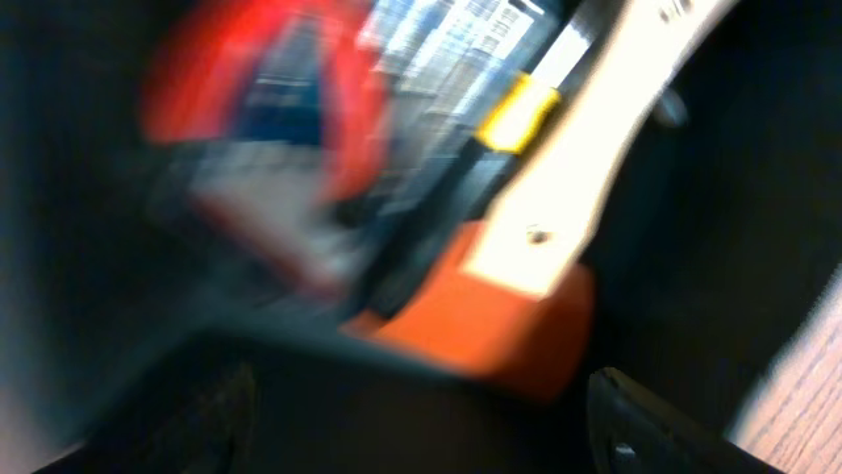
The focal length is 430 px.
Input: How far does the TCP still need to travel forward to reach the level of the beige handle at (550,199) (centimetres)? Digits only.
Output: 5.9
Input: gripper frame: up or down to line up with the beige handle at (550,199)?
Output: up
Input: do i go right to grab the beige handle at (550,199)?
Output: Yep
